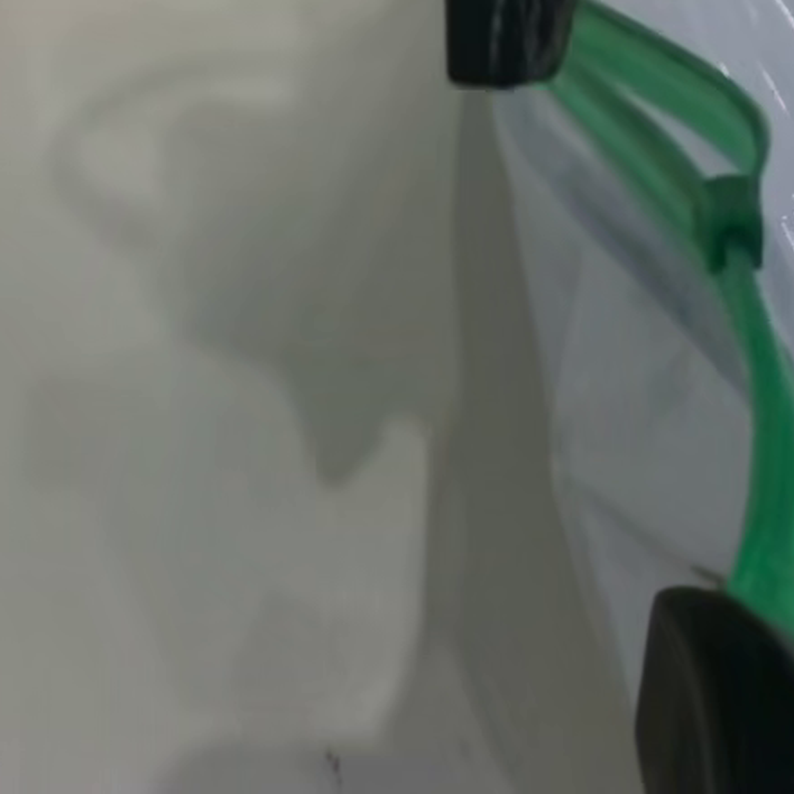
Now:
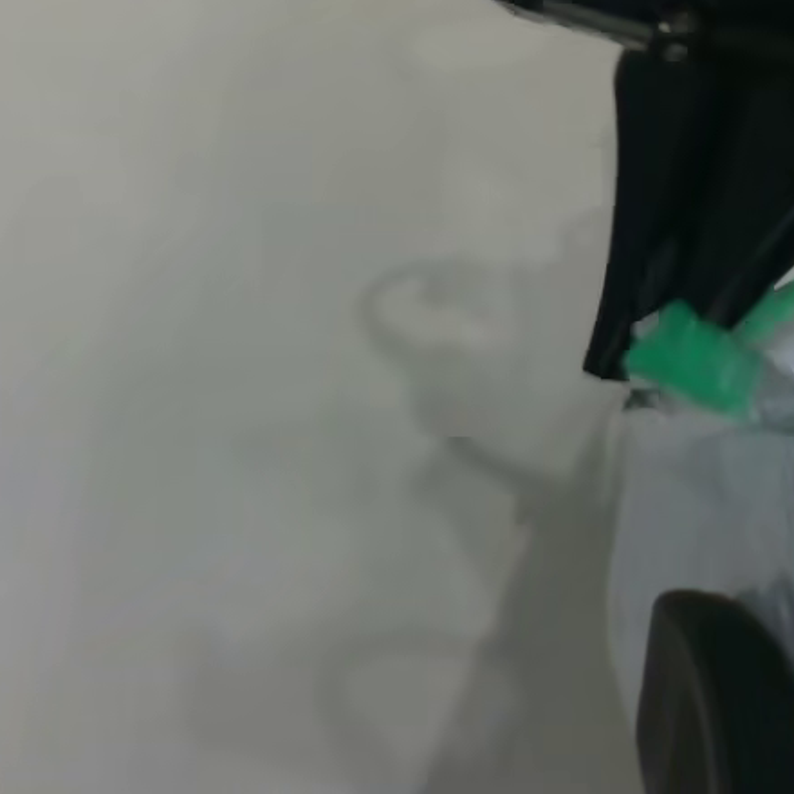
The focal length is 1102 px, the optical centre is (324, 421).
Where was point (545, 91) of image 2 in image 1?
out of view
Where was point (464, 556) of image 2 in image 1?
[162, 342]
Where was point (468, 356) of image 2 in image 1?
[121, 79]
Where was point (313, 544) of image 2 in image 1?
out of view
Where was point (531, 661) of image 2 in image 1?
[256, 448]
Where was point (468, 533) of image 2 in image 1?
[161, 312]
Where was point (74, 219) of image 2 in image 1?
out of view
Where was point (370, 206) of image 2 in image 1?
out of view
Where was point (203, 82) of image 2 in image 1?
out of view
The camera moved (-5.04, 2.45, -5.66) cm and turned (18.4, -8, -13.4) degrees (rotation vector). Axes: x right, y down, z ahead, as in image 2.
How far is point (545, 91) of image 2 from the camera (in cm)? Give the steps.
In image 1: out of view, so can't triangulate
Depth ≈ 46.7 cm
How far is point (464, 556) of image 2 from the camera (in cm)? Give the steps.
In image 1: (162, 342)
Lens distortion: small
Corrected for the turn = (162, 342) rotated by (-18.4, 8, 13.4) degrees = (296, 680)
Shift in x = 296 − 464 = -168 px
Pixels from centre = 296 − 324 = -28 px
Depth = (focal length × move right − pixels from centre × move ahead) / shift = (1102 × (-5.04) − (-28) × (-5.66)) / (-168) = (-5554.08 − 158.48) / (-168) = -5712.56 / (-168) = 34.0 cm
